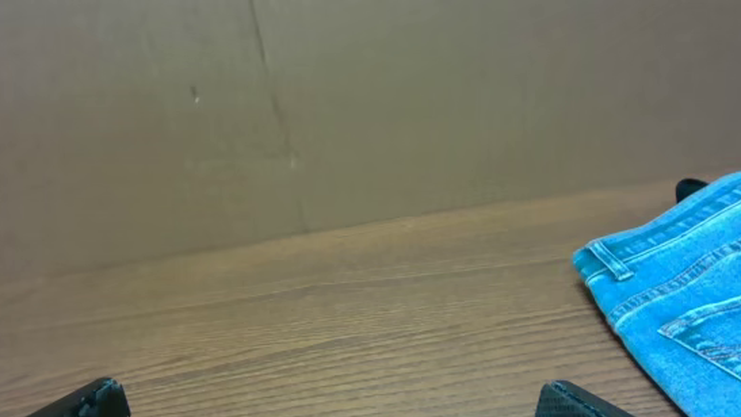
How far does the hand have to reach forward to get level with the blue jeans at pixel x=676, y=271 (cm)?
~23.0 cm

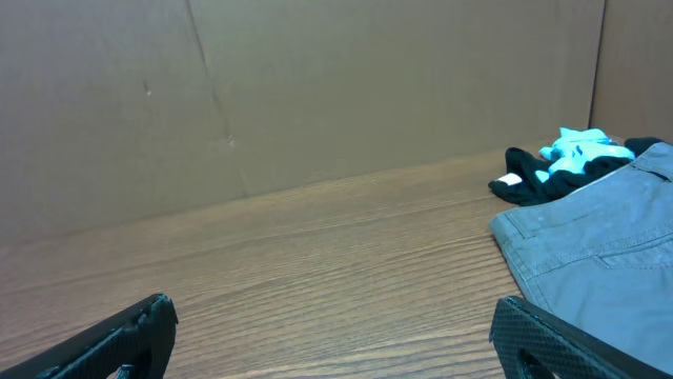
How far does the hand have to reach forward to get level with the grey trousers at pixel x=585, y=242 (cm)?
~20.4 cm

